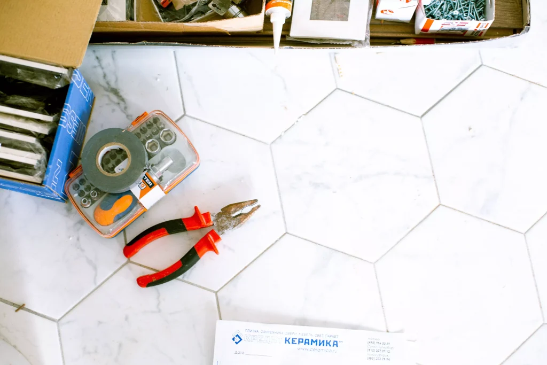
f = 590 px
[request] Can you estimate how wide the socket bit set actually is?
A) 5.5 centimeters B) 15.4 centimeters C) 10.9 centimeters D) 7.7 centimeters
[reply] C
[request] Can you estimate how wide the roll of electrical tape at pixel (120,170) actually is?
A) 7.8 centimeters B) 11.3 centimeters
[reply] A
[request] Can you estimate how wide the pliers actually is?
A) 5.3 centimeters B) 3.7 centimeters C) 1.8 centimeters D) 2.6 centimeters
[reply] A
[request] How far off is the pliers from whoever took this picture?
A) 209.2 centimeters B) 123.0 centimeters C) 72.3 centimeters
[reply] C
[request] Compute the norm of the vector from the roll of electrical tape at pixel (120,170) to the white caulking nozzle at pixel (277,26).
A) 26.3 centimeters B) 87.4 centimeters C) 48.0 centimeters D) 14.5 centimeters
[reply] A
[request] From this vantage point, how far off is the white caulking nozzle?
A) 74.5 centimeters B) 117.7 centimeters
[reply] A
